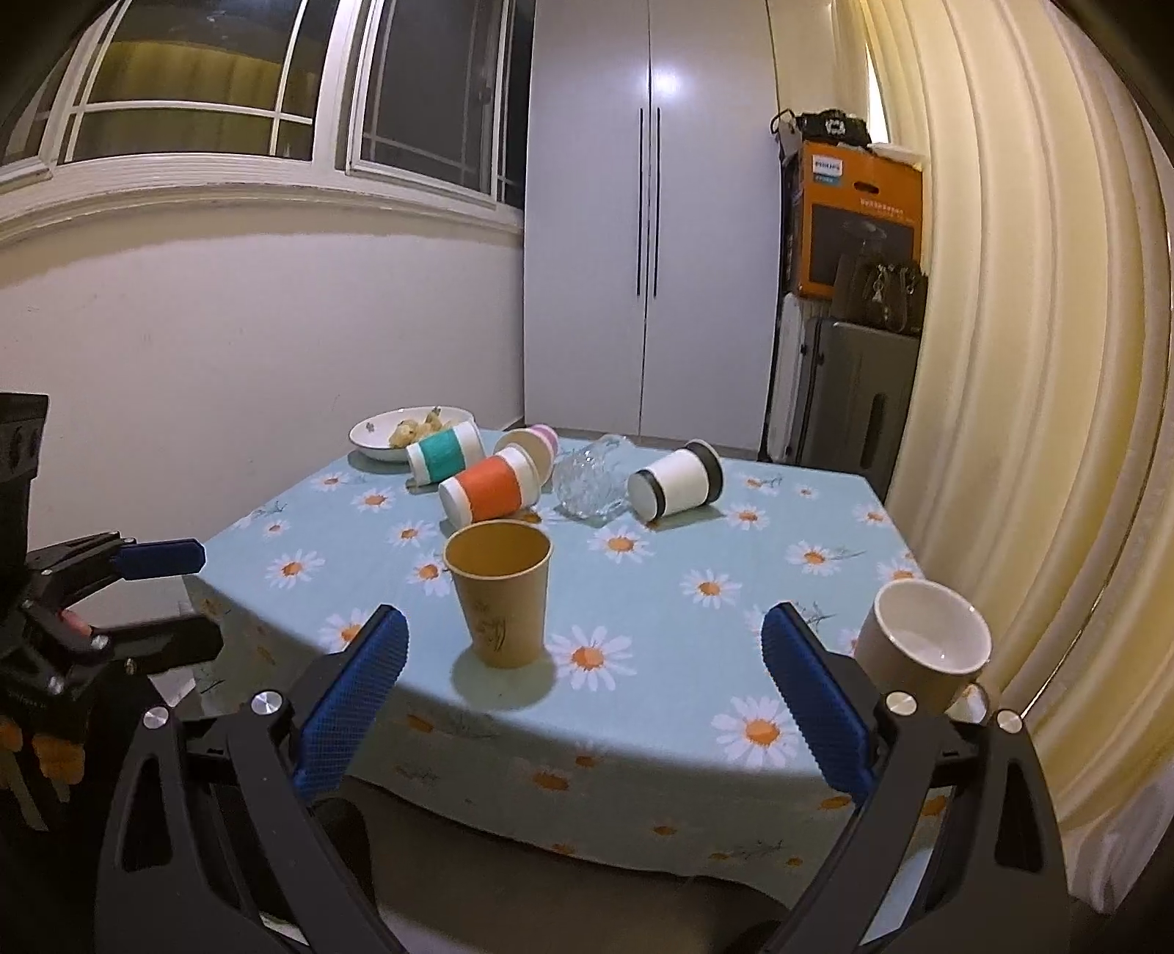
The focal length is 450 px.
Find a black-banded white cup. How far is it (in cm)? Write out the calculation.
Pixel: (687, 478)
Edges: (627, 494), (721, 465)
Size in pixels = √((721 − 627)² + (494 − 465)²) = 98 px
Actual size ≈ 10.9 cm
Distance = focal length × actual size / size in pixels = 450 × 10.9 / 98 = 50.1 cm
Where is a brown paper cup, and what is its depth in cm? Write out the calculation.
Pixel: (499, 561)
Edges: (488, 665), (500, 520)
Size in pixels = √((500 − 488)² + (665 − 520)²) = 145 px
Actual size ≈ 10.2 cm
Distance = focal length × actual size / size in pixels = 450 × 10.2 / 145 = 31.7 cm
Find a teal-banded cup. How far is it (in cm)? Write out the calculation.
Pixel: (442, 455)
Edges: (411, 468), (481, 439)
Size in pixels = √((481 − 411)² + (468 − 439)²) = 76 px
Actual size ≈ 9.4 cm
Distance = focal length × actual size / size in pixels = 450 × 9.4 / 76 = 55.7 cm
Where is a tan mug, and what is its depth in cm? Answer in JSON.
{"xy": [923, 643], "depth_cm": 25.5}
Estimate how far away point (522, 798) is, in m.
0.30
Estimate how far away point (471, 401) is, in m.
1.54
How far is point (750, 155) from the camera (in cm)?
124.0
